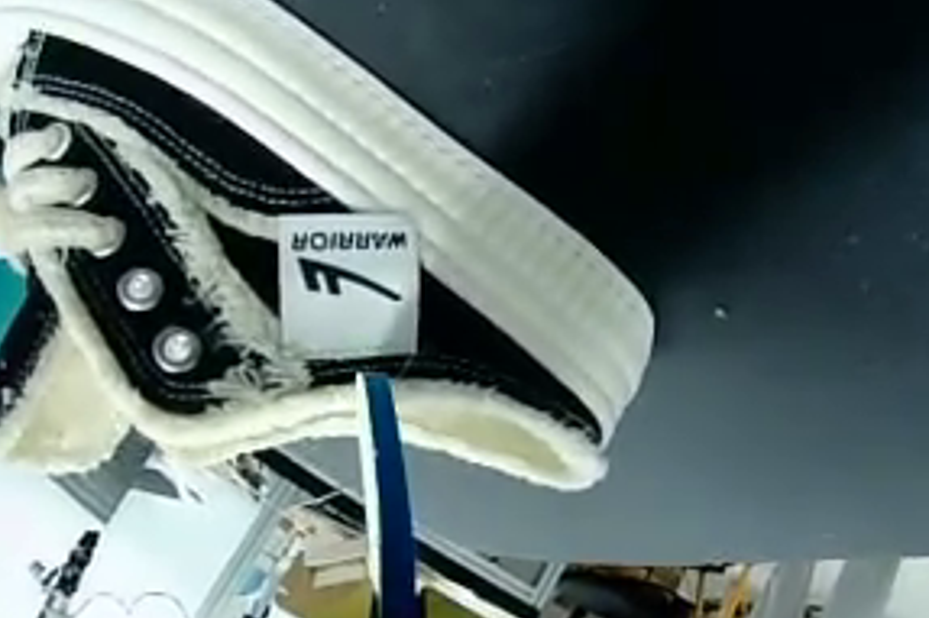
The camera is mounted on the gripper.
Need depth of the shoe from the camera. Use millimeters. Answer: 157
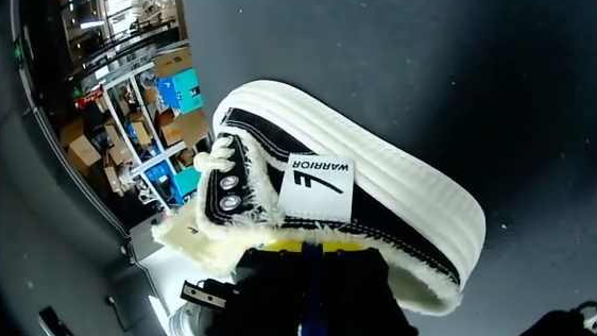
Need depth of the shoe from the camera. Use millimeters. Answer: 91
